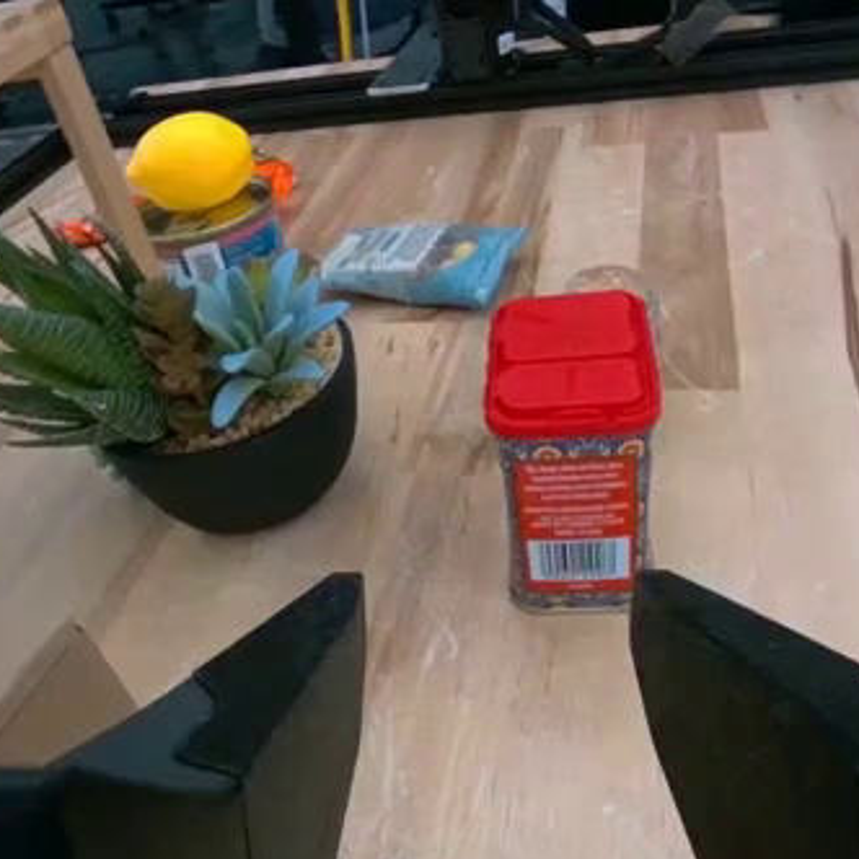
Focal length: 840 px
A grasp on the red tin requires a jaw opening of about 3.9 cm.
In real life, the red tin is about 10.0 cm long.
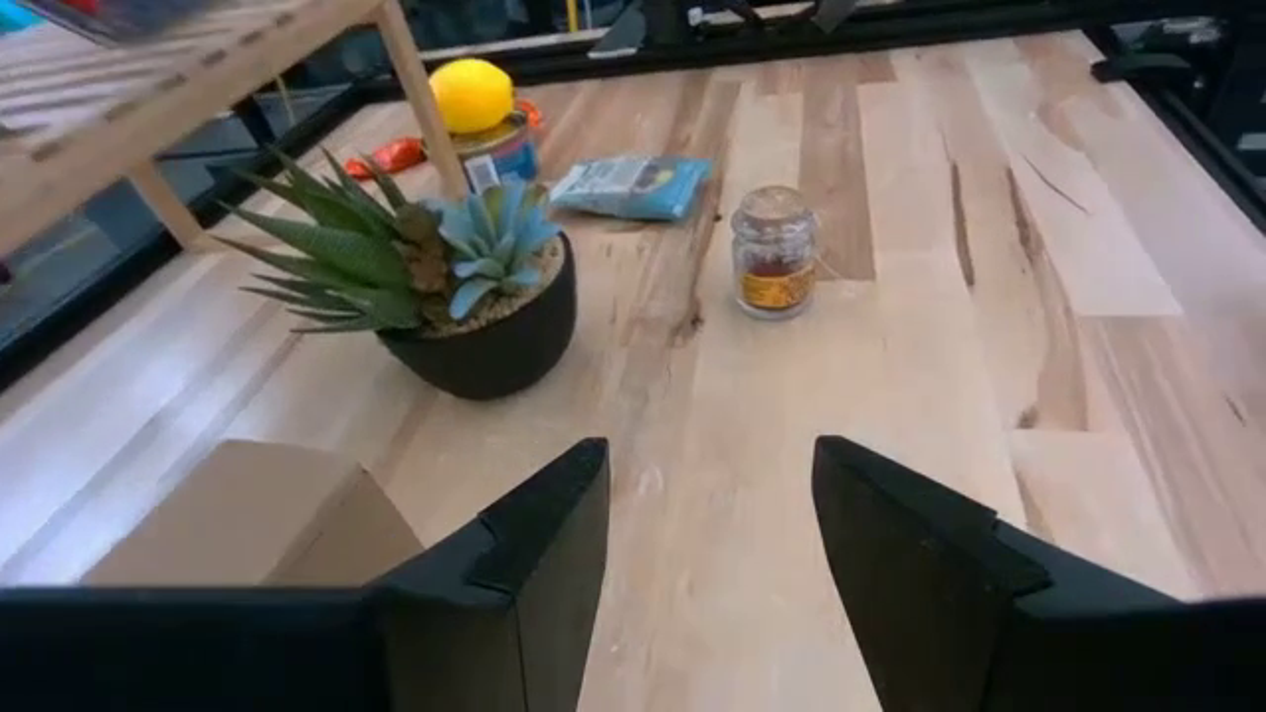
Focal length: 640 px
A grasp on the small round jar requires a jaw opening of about 4.2 cm.
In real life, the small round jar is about 6.6 cm long.
